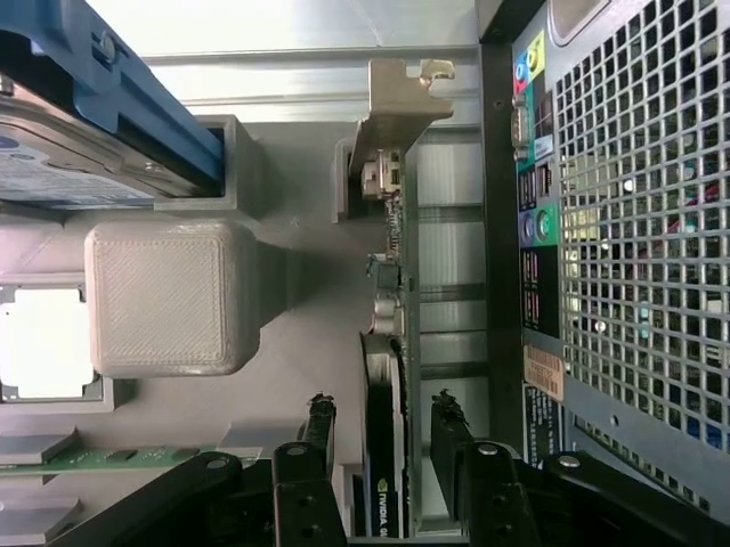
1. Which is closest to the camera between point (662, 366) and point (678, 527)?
Pretty sure it's point (678, 527).
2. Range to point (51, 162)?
Somewhere near 12.2 centimeters.
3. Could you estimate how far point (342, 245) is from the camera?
I'd estimate 22.0 centimeters.
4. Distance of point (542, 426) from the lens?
It's roughly 21.3 centimeters from the lens.
